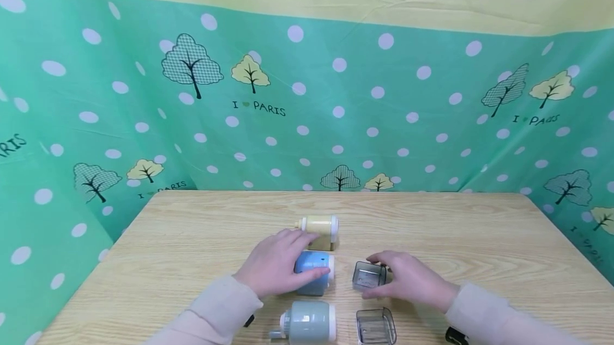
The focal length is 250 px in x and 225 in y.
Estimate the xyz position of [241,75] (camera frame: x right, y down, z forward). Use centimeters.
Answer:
(-12.6, -20.8, 49.4)

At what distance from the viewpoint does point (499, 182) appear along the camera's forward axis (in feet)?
2.092

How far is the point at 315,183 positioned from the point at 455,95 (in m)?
0.390

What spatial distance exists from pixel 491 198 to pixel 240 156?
66.2 centimetres

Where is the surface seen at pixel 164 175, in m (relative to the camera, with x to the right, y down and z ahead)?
(-0.371, 0.009, 0.696)

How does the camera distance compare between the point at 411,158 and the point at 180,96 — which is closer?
the point at 180,96

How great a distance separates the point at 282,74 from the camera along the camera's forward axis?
1.556 feet

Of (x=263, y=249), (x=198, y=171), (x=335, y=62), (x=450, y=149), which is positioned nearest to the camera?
(x=263, y=249)

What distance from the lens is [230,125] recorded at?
0.567 meters

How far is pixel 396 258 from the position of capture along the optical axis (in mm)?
412

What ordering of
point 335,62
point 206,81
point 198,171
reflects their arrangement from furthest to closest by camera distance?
point 198,171, point 206,81, point 335,62

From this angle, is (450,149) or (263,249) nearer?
(263,249)

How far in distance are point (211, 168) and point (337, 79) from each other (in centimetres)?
39.0

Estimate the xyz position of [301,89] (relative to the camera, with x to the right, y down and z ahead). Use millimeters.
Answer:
(-10, -174, 478)

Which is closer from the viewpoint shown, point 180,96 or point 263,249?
point 263,249

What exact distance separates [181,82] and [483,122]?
0.630m

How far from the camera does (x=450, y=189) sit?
26.07 inches

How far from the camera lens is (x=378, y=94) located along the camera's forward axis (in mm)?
489

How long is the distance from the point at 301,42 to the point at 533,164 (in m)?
0.633

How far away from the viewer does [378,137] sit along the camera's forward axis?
1.844 feet

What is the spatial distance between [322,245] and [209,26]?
496 mm

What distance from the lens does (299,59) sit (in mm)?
453

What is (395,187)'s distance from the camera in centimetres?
67.0
